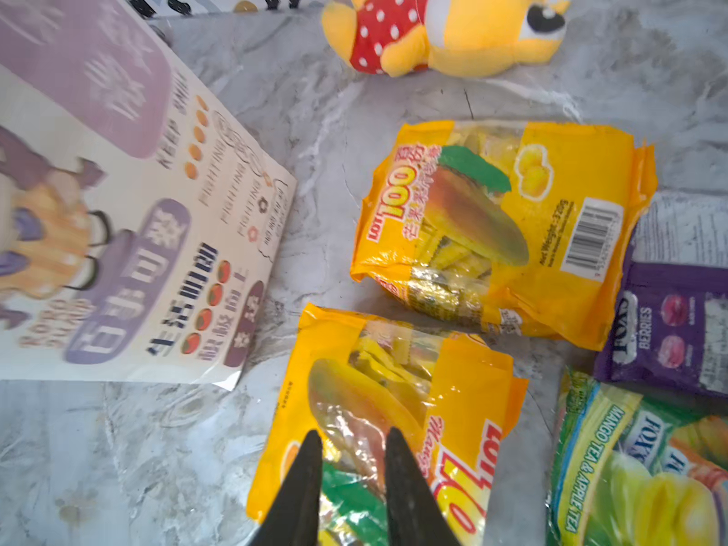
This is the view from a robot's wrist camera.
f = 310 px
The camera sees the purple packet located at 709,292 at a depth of 185 mm.
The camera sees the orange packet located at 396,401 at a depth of 175 mm.
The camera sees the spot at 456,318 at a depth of 210 mm.
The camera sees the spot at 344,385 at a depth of 183 mm.
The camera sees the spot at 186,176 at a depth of 175 mm.
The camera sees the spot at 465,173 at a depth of 215 mm.
